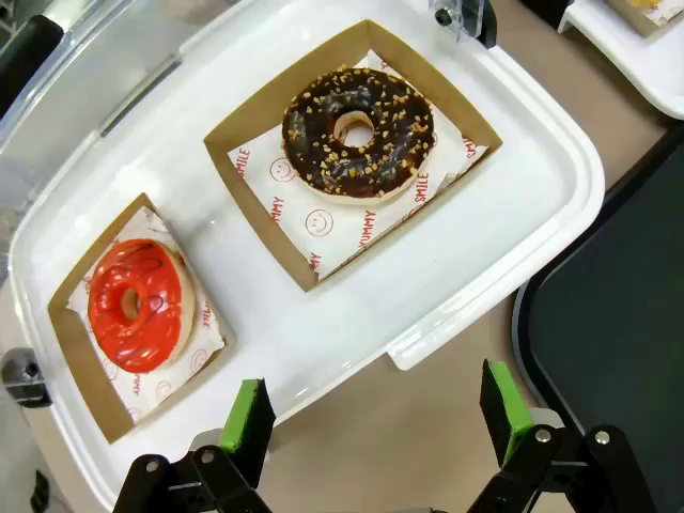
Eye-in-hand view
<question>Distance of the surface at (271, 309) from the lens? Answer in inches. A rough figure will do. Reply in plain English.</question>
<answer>Relative to the camera, the surface at (271, 309) sits at a depth of 10 inches.</answer>
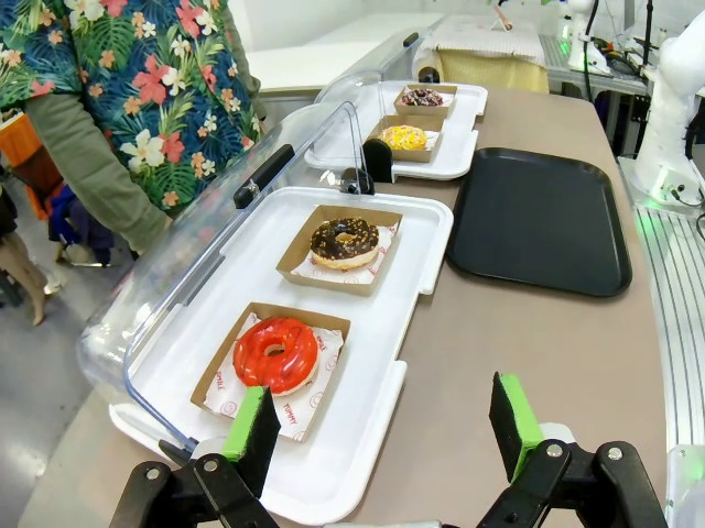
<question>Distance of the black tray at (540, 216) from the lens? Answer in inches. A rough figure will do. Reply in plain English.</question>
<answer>Relative to the camera, the black tray at (540, 216) sits at a depth of 22 inches.</answer>
